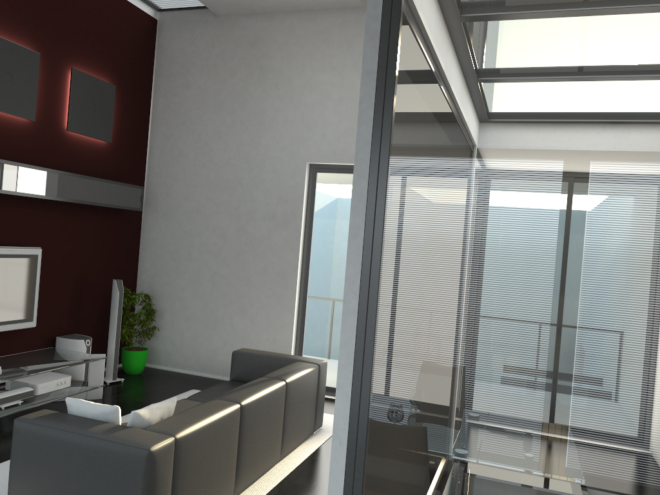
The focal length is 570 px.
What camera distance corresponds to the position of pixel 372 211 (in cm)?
176

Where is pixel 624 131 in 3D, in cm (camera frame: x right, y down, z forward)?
(79, -31, 154)

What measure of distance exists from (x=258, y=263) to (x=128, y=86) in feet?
8.89

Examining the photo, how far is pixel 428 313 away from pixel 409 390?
238mm

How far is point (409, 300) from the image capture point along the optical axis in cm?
172

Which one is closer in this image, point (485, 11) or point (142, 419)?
point (485, 11)

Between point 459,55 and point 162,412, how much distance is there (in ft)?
8.71

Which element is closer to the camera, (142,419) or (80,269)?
(142,419)

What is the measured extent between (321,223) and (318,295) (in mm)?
854

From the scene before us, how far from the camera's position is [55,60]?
5.94 m

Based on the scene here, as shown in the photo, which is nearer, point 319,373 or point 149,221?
point 319,373

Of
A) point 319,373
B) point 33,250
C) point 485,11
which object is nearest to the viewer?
point 485,11

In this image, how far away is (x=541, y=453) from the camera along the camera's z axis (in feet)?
5.22

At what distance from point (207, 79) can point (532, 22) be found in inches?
242

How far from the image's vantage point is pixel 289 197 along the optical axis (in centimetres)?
680

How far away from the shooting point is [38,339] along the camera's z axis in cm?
602

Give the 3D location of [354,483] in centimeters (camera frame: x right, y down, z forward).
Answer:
(7, 73, 176)

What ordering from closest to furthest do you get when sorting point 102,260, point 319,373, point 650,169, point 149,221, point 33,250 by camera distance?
point 650,169, point 319,373, point 33,250, point 102,260, point 149,221

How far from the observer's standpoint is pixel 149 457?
288cm

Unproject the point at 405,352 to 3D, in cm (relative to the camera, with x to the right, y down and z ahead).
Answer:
(23, 32, 172)

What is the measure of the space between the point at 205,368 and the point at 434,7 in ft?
20.1

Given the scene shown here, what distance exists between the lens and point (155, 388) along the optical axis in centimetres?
639

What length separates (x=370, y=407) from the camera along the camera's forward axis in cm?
175
